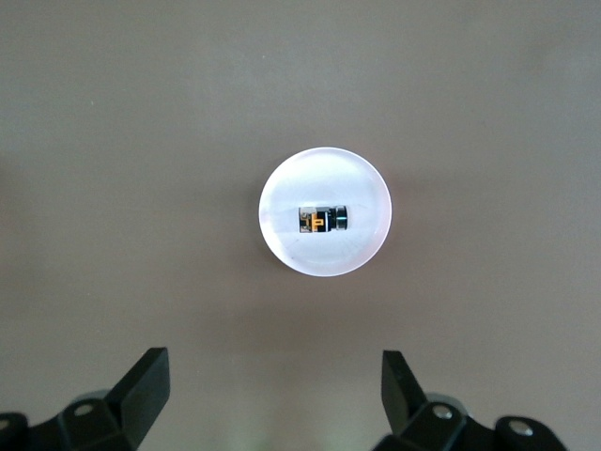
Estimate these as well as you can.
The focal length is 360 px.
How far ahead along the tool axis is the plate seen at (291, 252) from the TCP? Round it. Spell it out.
Thirty-eight centimetres
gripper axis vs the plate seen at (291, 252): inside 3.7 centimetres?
Yep
